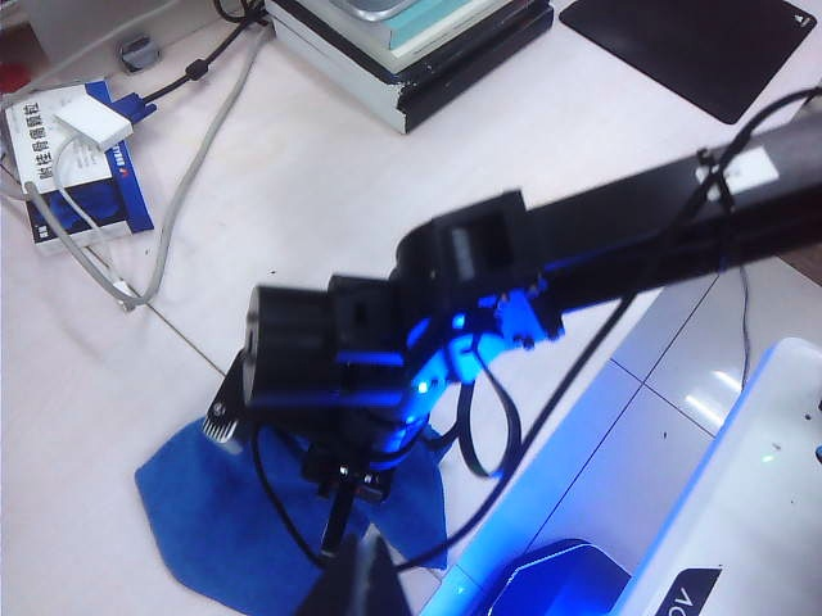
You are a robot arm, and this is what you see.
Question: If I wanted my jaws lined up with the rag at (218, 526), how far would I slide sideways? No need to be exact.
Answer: 0.14 m to the left

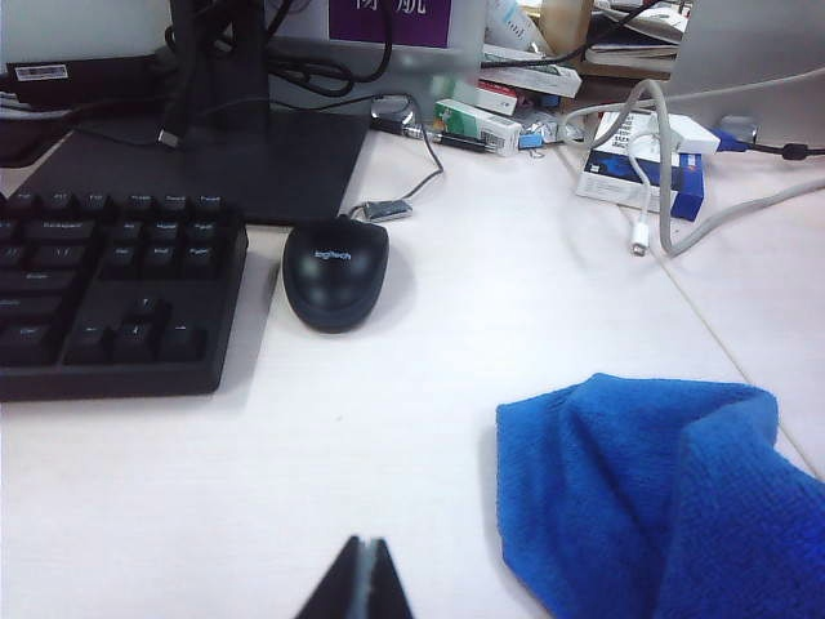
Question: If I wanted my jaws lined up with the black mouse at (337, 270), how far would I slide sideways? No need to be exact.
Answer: 0.04 m to the left

